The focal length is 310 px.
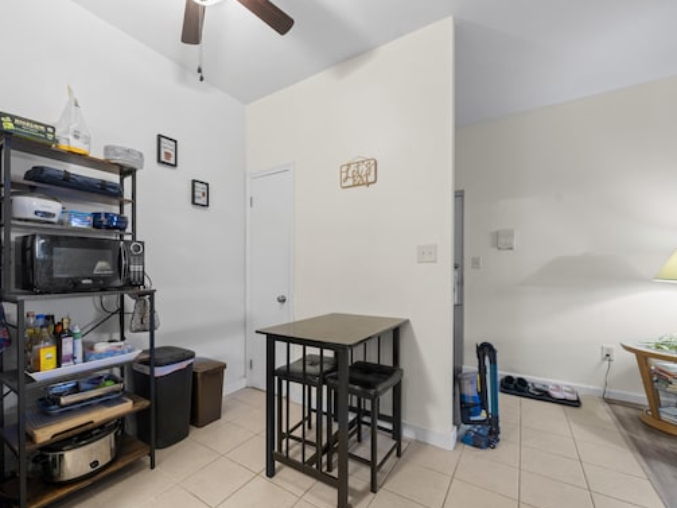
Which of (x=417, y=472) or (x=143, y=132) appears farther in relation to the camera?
(x=143, y=132)

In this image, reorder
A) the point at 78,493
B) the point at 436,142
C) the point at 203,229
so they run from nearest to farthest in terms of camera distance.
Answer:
the point at 78,493
the point at 436,142
the point at 203,229

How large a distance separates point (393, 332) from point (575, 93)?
2802 mm

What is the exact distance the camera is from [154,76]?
230 centimetres

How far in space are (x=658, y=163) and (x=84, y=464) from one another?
4541 millimetres

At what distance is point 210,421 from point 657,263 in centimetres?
387

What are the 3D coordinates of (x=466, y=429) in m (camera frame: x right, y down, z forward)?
(0.91, 1.26, 2.30)

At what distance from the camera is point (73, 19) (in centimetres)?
188

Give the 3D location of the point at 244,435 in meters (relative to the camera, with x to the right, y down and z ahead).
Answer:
(-0.68, 1.29, 2.12)

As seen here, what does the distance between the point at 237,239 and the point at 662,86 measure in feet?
12.7

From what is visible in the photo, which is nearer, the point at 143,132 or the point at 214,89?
the point at 143,132

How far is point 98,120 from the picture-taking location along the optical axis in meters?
1.97

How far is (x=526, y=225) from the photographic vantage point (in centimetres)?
333

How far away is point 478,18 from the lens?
2.15m

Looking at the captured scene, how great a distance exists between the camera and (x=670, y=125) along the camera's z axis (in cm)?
284

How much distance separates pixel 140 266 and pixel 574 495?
8.69 ft

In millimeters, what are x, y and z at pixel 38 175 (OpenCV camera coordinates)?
(-1529, -395, 1483)

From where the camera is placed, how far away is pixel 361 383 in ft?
5.55

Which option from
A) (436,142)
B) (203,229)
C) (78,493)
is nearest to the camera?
(78,493)

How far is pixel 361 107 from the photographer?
248 centimetres

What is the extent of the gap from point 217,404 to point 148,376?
2.10 ft

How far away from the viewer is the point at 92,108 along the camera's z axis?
1.94m
